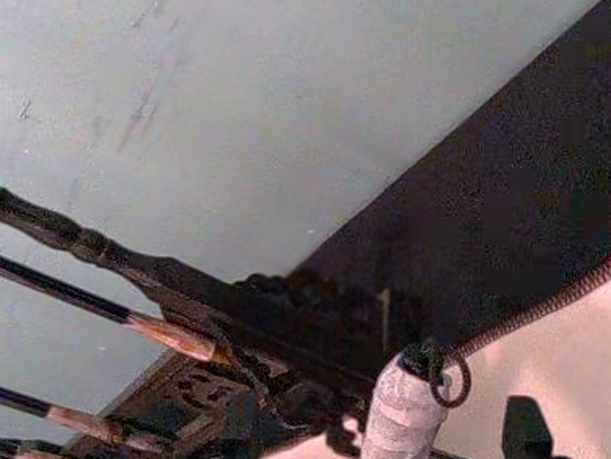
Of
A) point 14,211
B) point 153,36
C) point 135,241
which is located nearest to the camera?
point 14,211

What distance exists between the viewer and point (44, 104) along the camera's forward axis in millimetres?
403

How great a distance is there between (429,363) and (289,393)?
0.146 meters

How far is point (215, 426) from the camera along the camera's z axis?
345 mm

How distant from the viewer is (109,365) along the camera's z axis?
2.203 ft

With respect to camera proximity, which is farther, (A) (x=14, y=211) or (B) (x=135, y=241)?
(B) (x=135, y=241)

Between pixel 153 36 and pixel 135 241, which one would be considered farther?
pixel 135 241

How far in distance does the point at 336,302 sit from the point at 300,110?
0.461 ft

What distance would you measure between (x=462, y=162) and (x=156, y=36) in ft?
0.617

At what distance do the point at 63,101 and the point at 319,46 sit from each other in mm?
169

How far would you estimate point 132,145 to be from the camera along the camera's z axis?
1.388 feet

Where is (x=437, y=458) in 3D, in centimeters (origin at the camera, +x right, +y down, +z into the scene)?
(4.6, 7.9, 21.1)

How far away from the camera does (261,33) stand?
1.138 feet

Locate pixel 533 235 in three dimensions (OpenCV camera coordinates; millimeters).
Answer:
(103, 3, 273)

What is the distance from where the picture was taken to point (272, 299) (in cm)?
27.1

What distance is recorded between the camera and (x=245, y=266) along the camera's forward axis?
1.682ft

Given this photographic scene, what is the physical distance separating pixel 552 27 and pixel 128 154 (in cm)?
28.1

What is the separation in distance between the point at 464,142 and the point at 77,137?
0.253 meters

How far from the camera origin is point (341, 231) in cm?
45.4

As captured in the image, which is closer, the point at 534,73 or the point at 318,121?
the point at 534,73

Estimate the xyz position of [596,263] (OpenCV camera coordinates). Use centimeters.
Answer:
(11.4, 1.3, 23.5)

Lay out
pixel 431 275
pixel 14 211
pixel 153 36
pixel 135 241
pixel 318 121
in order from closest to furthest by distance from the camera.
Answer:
pixel 14 211 → pixel 431 275 → pixel 153 36 → pixel 318 121 → pixel 135 241

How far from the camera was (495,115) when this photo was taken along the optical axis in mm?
338
